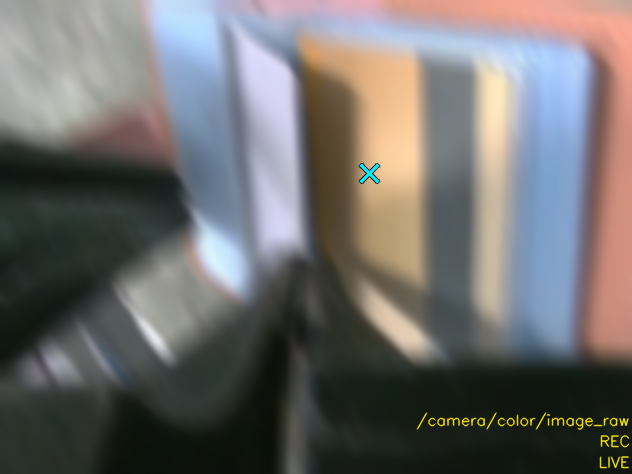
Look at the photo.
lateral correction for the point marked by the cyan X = Right.
